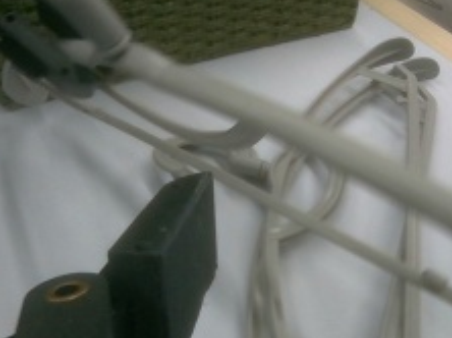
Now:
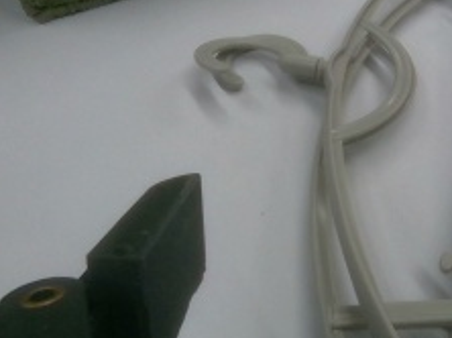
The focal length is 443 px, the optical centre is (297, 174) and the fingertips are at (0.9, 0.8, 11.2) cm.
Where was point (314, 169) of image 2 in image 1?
[252, 264]
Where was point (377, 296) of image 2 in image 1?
out of view
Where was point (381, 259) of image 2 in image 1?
out of view
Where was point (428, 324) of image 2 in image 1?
out of view
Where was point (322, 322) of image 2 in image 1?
out of view
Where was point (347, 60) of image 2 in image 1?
[289, 159]
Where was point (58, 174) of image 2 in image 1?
[17, 261]
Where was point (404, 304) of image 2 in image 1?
out of view
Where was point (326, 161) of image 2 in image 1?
[264, 258]
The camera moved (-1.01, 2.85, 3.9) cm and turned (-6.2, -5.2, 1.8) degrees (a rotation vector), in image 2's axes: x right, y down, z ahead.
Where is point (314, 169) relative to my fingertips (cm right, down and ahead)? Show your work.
In image 1: (252, 264)
Lens distortion: small
With the camera's turn undone = (252, 264) rotated by (6.2, 5.2, -1.8) degrees = (295, 215)
Shift in y = 215 - 169 = 46 px
Pixels from centre = 215 - 174 = 41 px
Depth = (focal length * move down - pixels from centre * move ahead) / shift = (443 * 2.85 - 41 * 3.9) / 46 = (1262.55 - 159.9) / 46 = 1102.65 / 46 = 24.0 cm
Right of the camera = (x - centre x) * depth / focal length = (314 - 297) * 24.0 / 443 = 0.9 cm
Down from the camera = (y - centre y) * depth / focal length = (169 - 174) * 24.0 / 443 = -0.3 cm
From the fingertips = (right, down, depth) - fingertips = (0.9, -0.3, 24.0) - (0.9, 0.8, 11.2) = (0.0, -1.1, 12.8) cm
Would closing now pinch that exact spot? no
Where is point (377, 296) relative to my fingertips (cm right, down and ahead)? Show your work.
In image 1: out of view, so can't triangulate
Estimated depth: about 18.6 cm
Right of the camera = (x - centre x) * depth / focal length = (377 - 297) * 18.6 / 443 = 3.4 cm
Down from the camera = (y - centre y) * depth / focal length = (296 - 174) * 18.6 / 443 = 5.1 cm
From the fingertips = (right, down, depth) - fingertips = (3.4, 5.1, 18.6) - (0.9, 0.8, 11.2) = (2.5, 4.3, 7.4) cm
Would closing now pinch that exact spot? no
